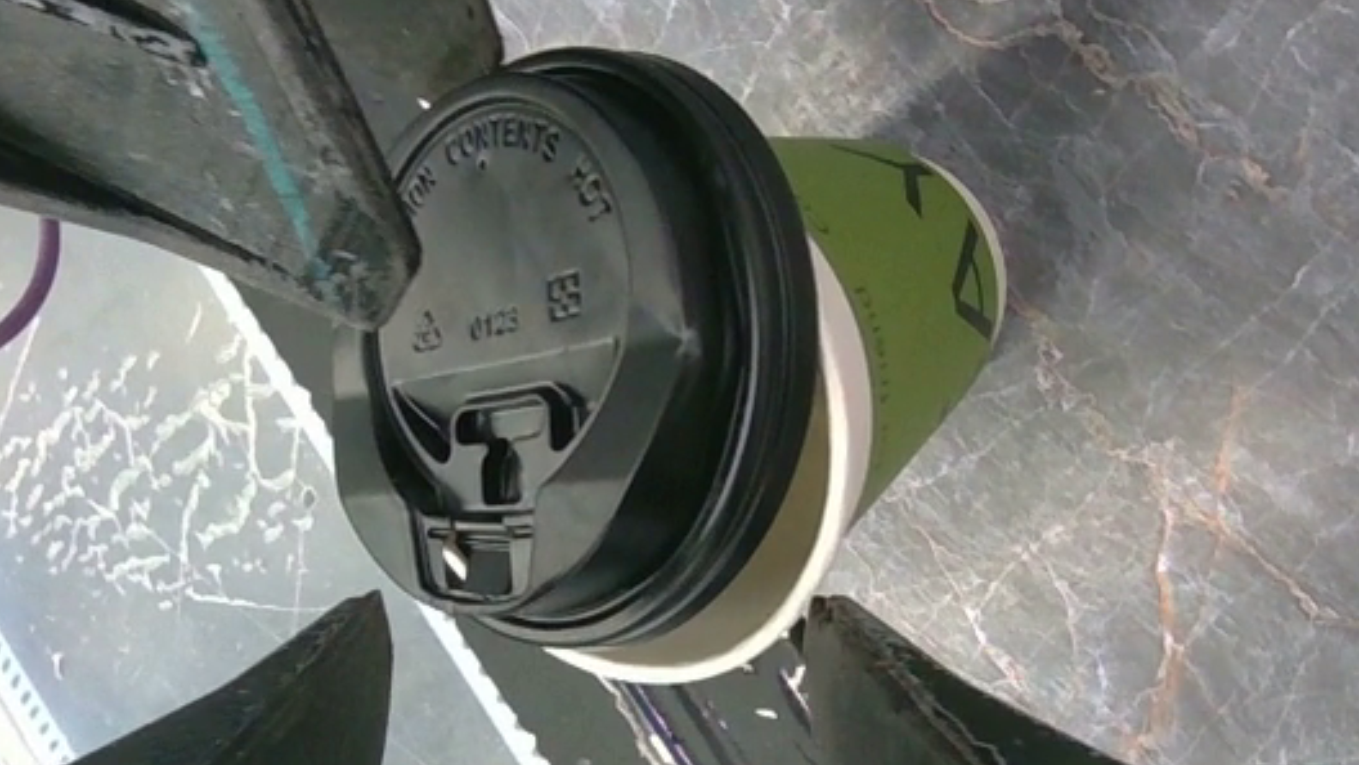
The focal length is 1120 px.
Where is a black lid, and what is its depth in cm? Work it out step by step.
Pixel: (570, 413)
Edge pixels: (504, 630), (665, 65)
Span in the image = sqrt((665 - 504)^2 + (630 - 65)^2) = 587 px
True span: about 8.1 cm
Distance from the camera = focal length * true span / span in the image = 1120 * 8.1 / 587 = 15.5 cm
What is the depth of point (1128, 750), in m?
0.252
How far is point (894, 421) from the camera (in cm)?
17.3
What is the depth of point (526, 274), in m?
0.157
